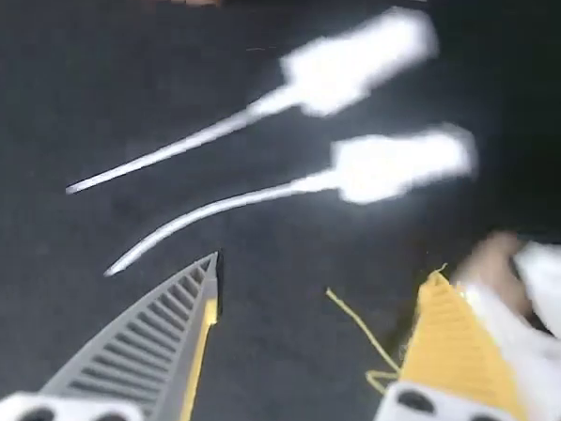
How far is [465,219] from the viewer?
17.3cm

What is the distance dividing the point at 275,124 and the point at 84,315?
154mm

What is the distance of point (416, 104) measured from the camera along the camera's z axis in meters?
0.165

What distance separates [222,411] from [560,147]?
0.201 metres

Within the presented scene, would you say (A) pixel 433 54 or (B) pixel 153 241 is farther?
(B) pixel 153 241

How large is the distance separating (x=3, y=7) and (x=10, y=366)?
8.22 inches

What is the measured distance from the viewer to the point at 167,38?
0.179m

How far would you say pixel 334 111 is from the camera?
0.564 ft

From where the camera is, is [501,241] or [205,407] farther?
[205,407]

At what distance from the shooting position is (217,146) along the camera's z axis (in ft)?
0.617

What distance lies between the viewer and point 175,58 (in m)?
0.181

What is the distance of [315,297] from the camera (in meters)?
0.199

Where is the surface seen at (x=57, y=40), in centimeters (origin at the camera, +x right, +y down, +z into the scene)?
(-10.2, -7.8, 19.2)

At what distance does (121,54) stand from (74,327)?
0.503 ft

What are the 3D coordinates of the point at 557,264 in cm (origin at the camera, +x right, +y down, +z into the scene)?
(10.4, 2.0, 16.6)

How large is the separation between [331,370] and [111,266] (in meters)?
0.123

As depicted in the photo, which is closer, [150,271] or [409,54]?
[409,54]

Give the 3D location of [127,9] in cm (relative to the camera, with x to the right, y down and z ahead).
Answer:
(-6.6, -8.6, 18.0)

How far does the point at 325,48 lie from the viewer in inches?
6.52

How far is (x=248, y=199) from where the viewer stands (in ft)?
0.630

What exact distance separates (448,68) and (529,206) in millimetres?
61
